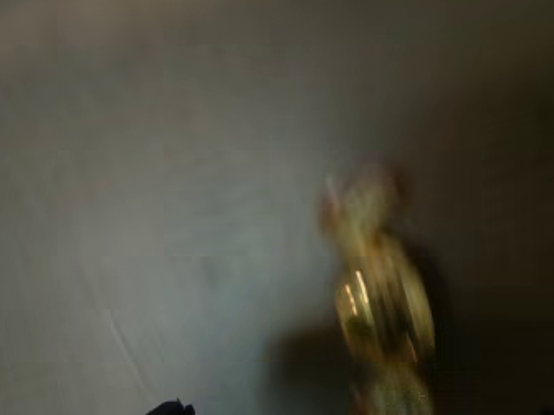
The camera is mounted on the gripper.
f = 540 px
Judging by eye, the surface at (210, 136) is 133 millimeters from the camera.
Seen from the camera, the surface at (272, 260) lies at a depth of 130 millimeters.
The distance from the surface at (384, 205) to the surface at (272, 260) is 29 millimeters.
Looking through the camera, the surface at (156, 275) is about 136 millimeters away.
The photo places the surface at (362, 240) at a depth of 121 millimeters.
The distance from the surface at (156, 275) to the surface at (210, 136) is 36 millimeters.
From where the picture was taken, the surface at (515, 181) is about 118 millimeters away.
